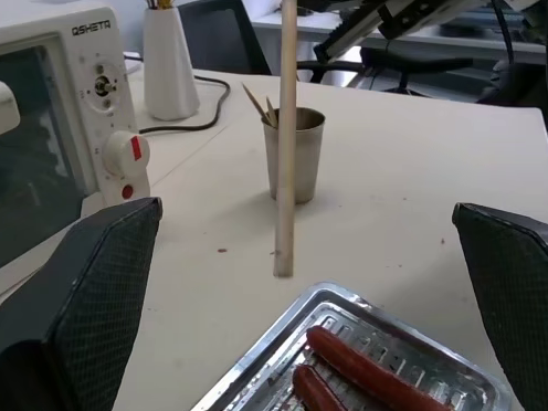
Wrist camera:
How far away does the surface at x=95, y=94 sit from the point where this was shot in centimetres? 32.3 cm
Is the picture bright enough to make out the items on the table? Yes, the table is well lit and the items on it are easy to make out.
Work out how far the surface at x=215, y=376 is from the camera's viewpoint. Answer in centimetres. 28.4 cm
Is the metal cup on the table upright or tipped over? Upright
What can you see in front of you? A pale tabletop holds a metal tray with sausages, a metal cup with wooden sticks in it, and a toaster oven on the left, with black gripper fingers at the edges and office chairs behind.
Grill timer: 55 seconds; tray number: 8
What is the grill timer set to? 55 seconds
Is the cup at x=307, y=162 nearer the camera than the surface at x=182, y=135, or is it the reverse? the cup at x=307, y=162
